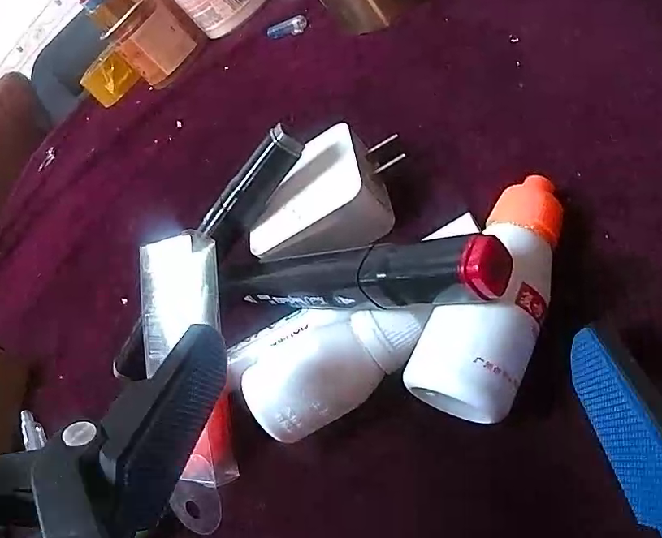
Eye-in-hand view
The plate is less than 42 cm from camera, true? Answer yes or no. not visible
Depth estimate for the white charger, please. 16.9 cm
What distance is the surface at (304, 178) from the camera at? 18.4 cm
